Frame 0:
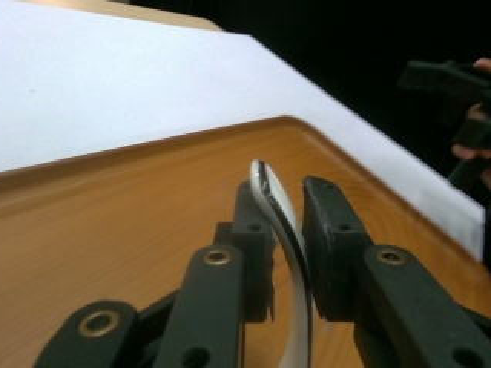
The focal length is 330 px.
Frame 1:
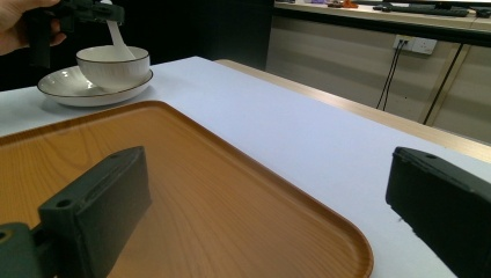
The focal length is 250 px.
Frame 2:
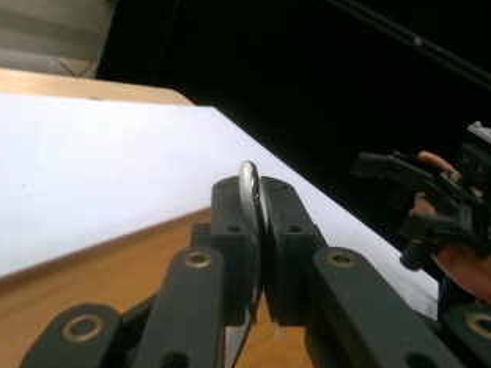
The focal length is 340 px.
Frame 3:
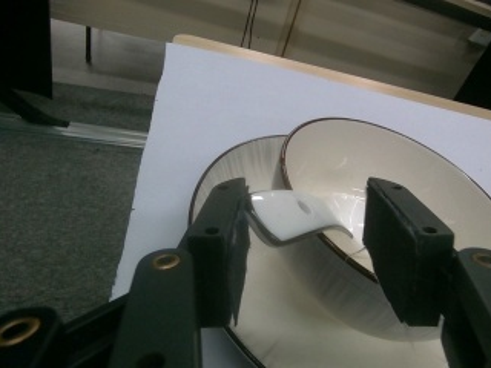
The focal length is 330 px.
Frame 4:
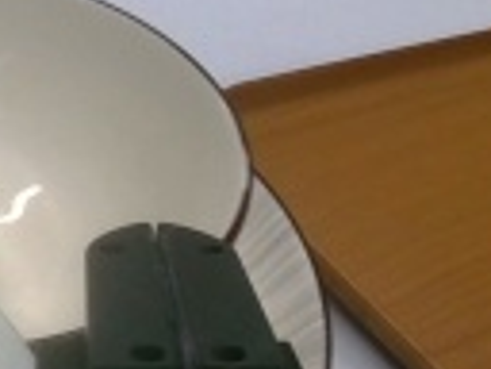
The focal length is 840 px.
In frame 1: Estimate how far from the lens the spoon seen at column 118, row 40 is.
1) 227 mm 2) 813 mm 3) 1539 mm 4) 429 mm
4
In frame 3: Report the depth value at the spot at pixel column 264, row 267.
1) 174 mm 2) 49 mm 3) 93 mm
1
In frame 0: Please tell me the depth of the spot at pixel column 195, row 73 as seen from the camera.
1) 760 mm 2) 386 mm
2
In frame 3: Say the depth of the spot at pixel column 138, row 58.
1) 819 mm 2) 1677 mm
2
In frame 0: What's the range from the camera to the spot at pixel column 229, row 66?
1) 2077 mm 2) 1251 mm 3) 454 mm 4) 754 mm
3
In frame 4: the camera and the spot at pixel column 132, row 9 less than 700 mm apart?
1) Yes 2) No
1
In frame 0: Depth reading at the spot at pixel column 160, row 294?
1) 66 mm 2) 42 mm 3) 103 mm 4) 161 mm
4
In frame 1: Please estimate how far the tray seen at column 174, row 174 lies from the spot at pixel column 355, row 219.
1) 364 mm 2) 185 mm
2
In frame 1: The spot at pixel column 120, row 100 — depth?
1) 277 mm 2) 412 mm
2
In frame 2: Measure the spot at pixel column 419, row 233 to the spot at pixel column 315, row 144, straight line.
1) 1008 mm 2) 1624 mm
1
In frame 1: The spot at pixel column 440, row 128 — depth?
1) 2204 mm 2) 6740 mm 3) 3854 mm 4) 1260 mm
4
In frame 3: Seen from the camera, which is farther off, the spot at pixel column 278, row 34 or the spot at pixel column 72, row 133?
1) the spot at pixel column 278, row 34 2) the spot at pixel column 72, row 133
1
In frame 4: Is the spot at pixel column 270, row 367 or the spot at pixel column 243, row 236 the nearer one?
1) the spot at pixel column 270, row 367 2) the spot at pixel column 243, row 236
1
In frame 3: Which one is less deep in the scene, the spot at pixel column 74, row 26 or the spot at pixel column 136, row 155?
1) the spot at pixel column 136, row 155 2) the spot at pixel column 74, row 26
1
